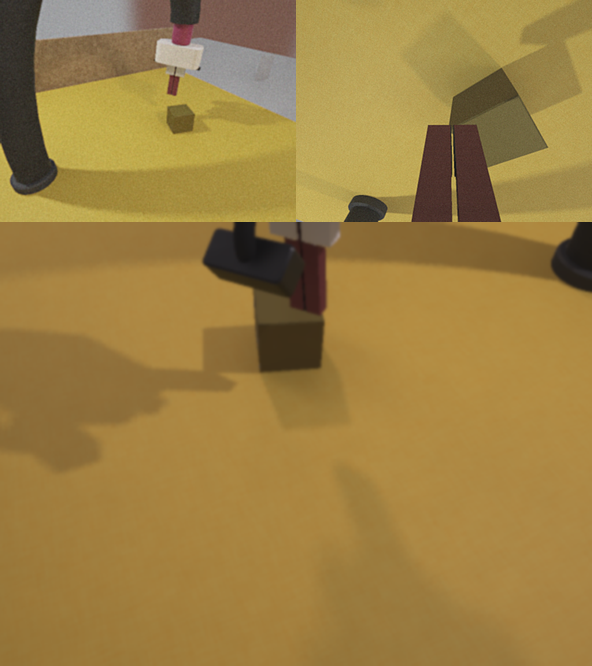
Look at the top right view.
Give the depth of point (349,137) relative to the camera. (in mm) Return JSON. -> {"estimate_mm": 245}
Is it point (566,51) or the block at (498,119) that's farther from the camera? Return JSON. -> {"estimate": "point (566,51)"}
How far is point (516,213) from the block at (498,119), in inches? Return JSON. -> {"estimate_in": 12.1}
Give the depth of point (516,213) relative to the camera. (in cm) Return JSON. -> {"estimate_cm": 31.5}
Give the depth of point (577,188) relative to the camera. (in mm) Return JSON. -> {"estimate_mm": 247}
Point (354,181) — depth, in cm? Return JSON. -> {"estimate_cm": 32.3}
